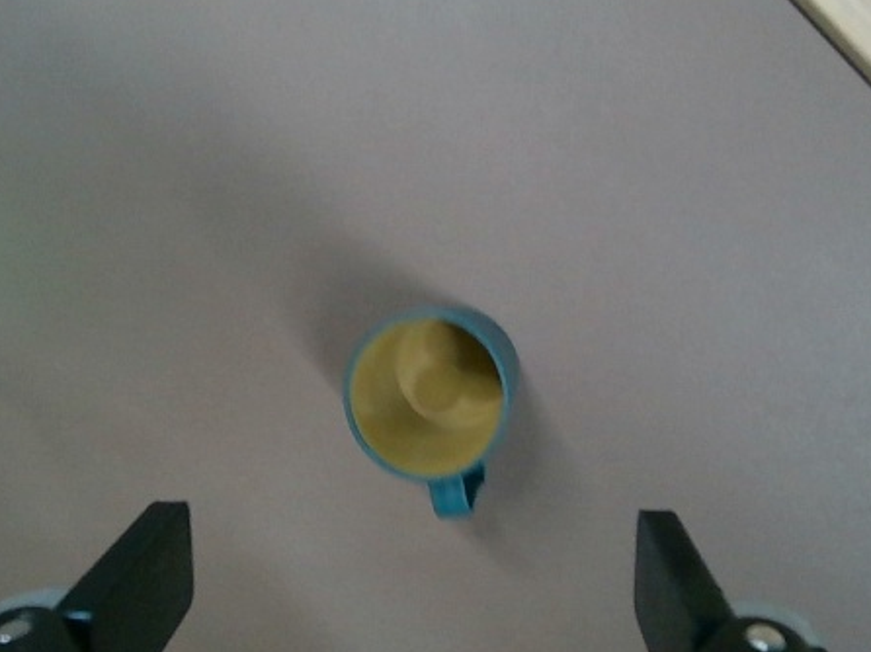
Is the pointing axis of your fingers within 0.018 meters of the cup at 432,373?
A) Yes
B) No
B

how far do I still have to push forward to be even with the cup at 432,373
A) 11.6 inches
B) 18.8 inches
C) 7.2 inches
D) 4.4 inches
A

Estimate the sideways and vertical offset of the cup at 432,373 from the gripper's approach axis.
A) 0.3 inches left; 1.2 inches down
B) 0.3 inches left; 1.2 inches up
A

